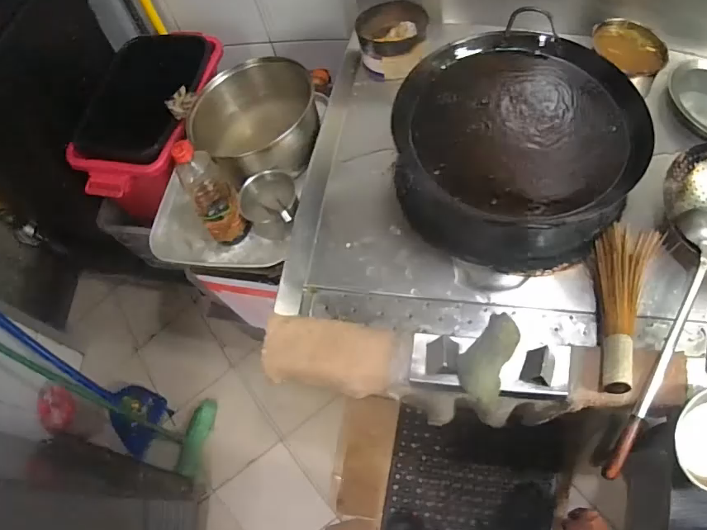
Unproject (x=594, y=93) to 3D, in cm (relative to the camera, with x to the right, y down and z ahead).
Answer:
(42.7, -31.8, 81.0)

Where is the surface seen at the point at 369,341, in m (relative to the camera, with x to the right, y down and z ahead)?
(0.024, 0.122, 0.812)

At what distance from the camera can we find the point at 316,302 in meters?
0.90

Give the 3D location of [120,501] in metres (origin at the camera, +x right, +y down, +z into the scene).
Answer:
(-0.611, 0.570, 1.075)

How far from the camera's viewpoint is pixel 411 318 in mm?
866

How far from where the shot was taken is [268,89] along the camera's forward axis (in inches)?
41.50

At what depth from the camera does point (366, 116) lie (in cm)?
105.6

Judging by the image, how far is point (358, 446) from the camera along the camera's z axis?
1.49 meters

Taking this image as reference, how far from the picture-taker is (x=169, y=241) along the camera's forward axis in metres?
1.04

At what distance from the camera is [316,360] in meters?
0.80

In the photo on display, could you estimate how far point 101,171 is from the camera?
1.07m

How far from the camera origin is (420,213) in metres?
0.89
